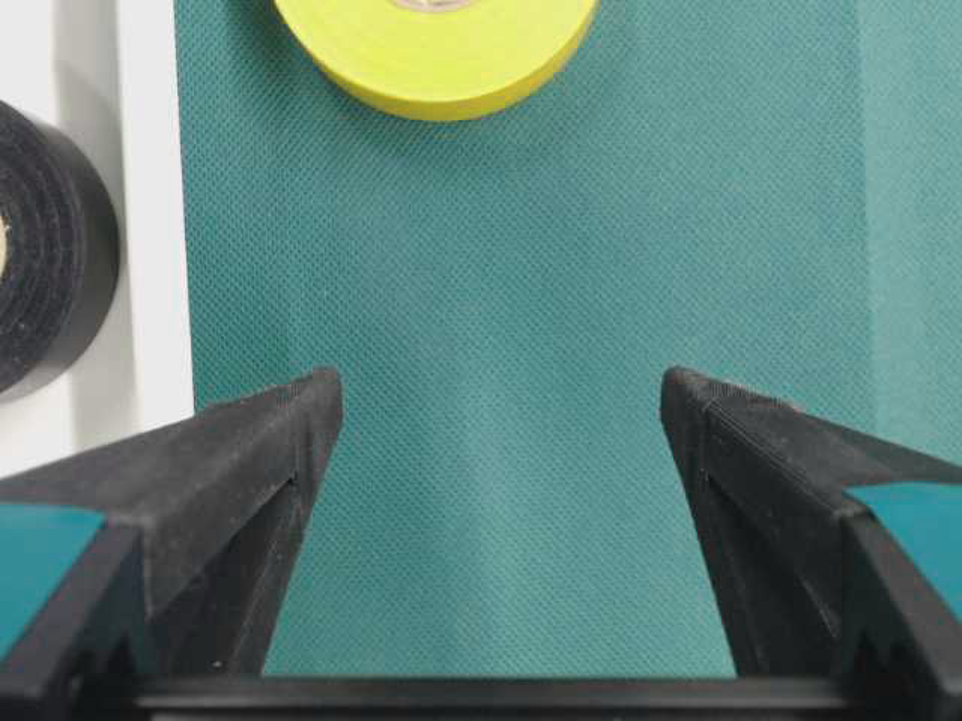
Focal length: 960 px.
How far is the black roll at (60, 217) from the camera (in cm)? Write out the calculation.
True size ≈ 5.2 cm
Edges: (60, 132), (60, 374)
Size in pixels = 374 - 132 = 242 px
Distance = focal length * true size / size in pixels = 960 * 5.2 / 242 = 20.6 cm
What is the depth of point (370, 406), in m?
0.218
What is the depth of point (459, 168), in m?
0.217
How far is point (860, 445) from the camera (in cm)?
11.8
